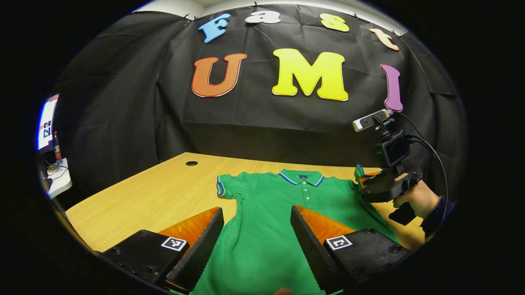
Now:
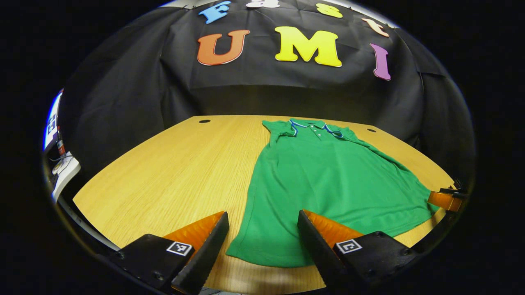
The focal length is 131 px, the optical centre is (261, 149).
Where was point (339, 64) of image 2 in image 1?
[345, 98]
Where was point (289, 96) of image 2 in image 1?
[284, 139]
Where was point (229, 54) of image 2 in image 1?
[224, 84]
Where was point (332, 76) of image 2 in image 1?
[336, 113]
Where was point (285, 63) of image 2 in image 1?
[283, 98]
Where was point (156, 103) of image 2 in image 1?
[152, 131]
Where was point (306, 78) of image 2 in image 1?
[305, 119]
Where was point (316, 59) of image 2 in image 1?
[319, 91]
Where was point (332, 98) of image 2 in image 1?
[335, 142]
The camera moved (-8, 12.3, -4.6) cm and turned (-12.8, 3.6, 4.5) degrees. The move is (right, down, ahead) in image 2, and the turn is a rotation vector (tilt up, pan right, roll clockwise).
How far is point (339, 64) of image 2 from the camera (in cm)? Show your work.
Same point in image 1: (345, 98)
Lens distortion: too large to triangulate
Depth ≈ 47.3 cm
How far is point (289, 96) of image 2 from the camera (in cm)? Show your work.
Same point in image 1: (284, 139)
Lens distortion: too large to triangulate
Depth ≈ 59.6 cm
